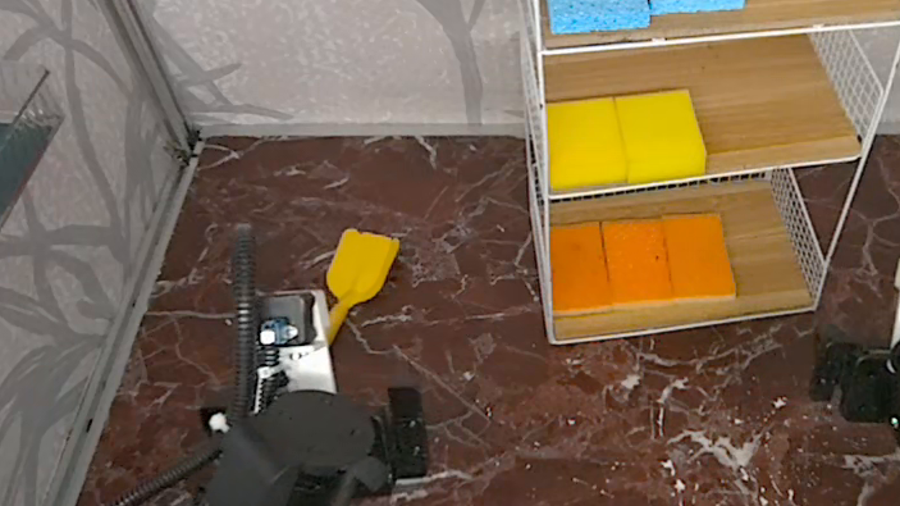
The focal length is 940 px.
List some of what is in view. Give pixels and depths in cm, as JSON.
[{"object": "beige orange scrub sponge", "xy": [593, 263], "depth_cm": 106.8}, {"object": "white wire wooden shelf", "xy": [717, 9], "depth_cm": 74.4}]
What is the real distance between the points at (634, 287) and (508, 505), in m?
0.271
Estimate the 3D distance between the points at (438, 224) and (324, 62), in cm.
26.0
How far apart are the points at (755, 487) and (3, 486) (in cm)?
73.4
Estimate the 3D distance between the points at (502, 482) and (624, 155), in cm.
35.2
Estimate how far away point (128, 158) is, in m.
1.157
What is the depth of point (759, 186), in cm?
116.7
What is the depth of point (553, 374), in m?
1.012
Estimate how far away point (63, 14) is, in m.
1.022
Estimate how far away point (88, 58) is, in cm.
107.1
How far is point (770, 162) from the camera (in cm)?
86.8
